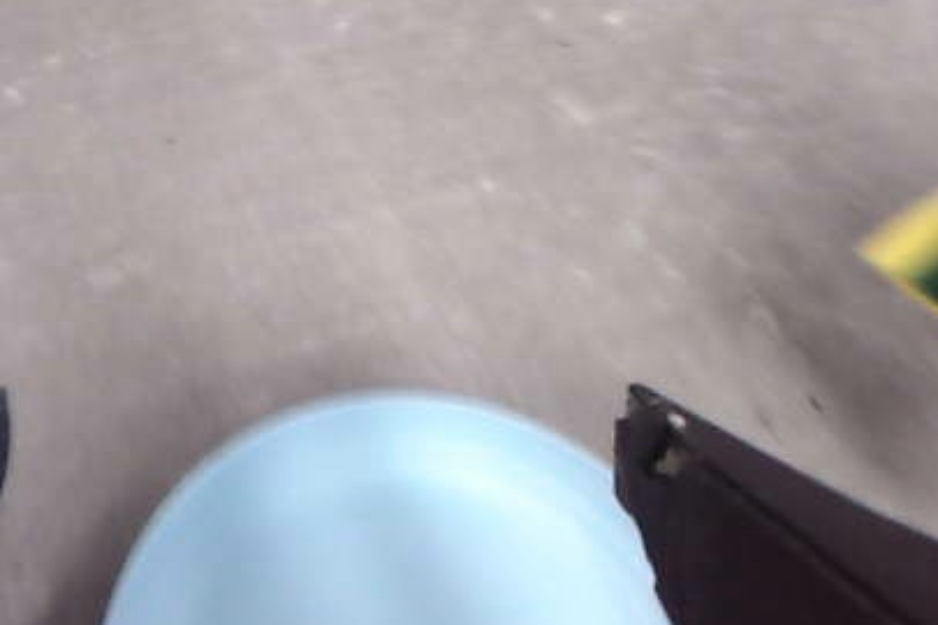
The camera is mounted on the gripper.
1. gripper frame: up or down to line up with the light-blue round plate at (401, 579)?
down
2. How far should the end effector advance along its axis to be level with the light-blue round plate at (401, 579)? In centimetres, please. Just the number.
18.3
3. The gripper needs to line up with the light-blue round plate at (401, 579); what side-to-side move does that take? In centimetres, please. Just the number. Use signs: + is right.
+3.0
